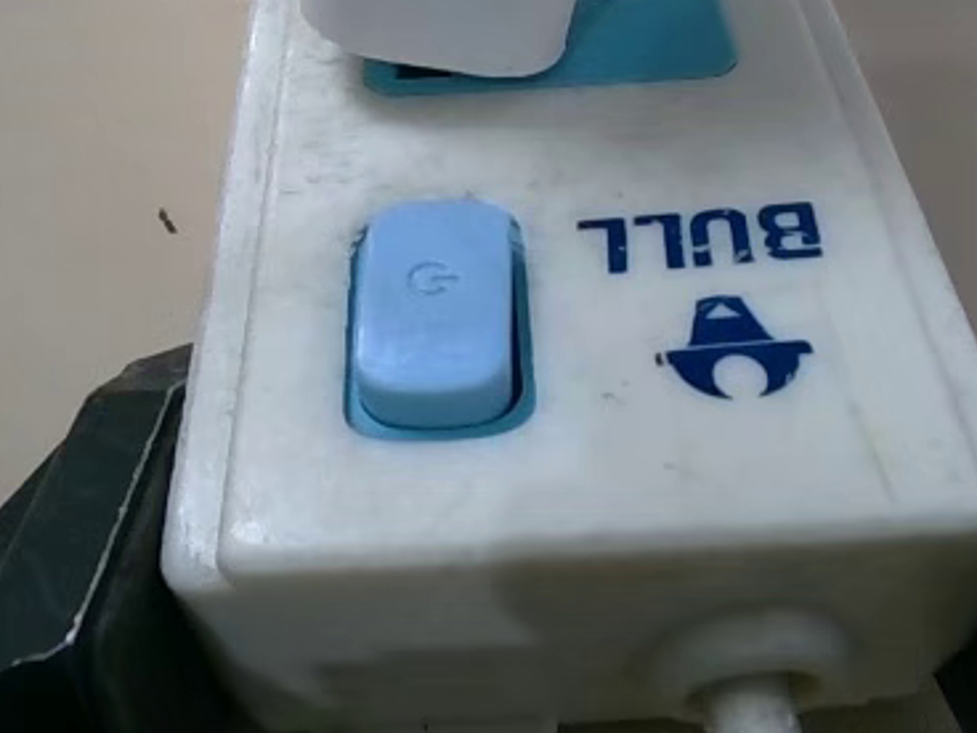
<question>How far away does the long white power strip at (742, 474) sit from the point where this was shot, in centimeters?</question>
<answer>6.4</answer>
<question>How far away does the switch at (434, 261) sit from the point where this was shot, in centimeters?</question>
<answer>7.1</answer>
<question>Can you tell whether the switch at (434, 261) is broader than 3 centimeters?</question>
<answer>no</answer>
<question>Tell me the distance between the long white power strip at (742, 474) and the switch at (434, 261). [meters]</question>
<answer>0.024</answer>
